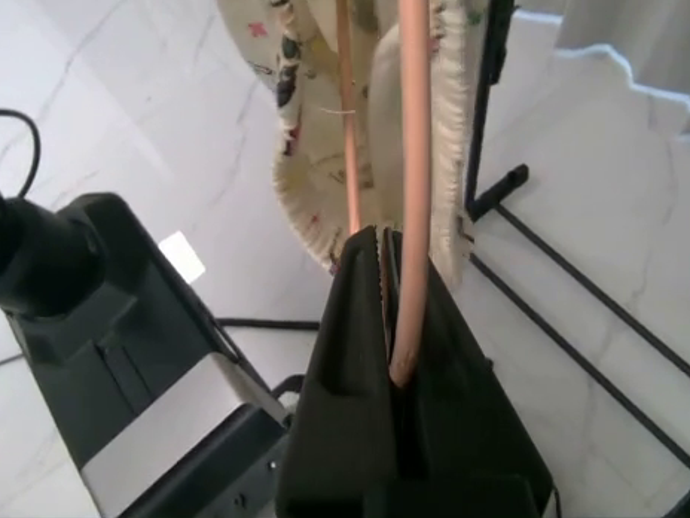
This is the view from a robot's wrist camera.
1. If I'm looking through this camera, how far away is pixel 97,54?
approximately 164.7 cm
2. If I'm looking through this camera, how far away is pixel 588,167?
approximately 120.1 cm
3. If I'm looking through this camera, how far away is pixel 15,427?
approximately 111.3 cm
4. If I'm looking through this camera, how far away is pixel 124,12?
approximately 172.2 cm
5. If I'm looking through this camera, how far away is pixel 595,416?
approximately 96.7 cm
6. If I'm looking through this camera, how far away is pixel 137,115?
approximately 149.5 cm
